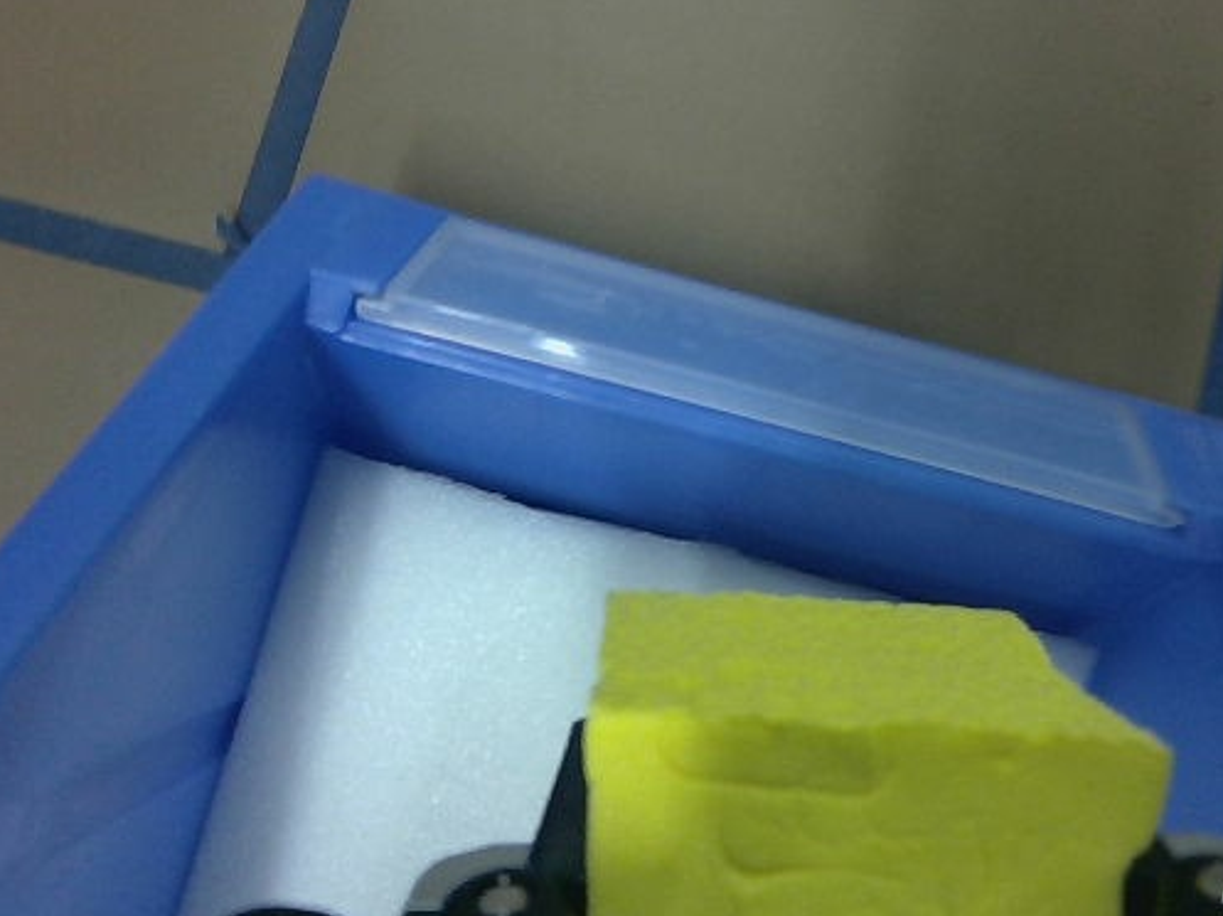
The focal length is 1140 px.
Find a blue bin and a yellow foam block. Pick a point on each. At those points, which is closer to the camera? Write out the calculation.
Blue bin: at (572, 380), depth: about 20.3 cm
Yellow foam block: at (840, 779), depth: about 11.1 cm
Depths: 11.1 < 20.3
Closer to the camera: yellow foam block
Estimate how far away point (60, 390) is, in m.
0.26
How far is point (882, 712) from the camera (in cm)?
11.4
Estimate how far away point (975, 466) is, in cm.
21.1
